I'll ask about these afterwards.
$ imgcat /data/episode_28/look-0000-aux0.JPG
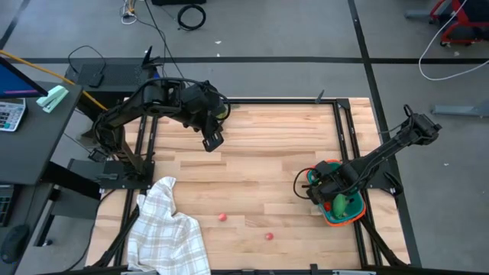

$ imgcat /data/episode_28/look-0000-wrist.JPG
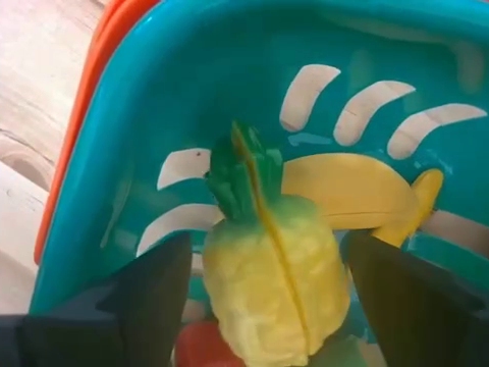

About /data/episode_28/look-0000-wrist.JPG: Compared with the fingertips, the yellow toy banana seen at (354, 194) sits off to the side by 1.3 in right.
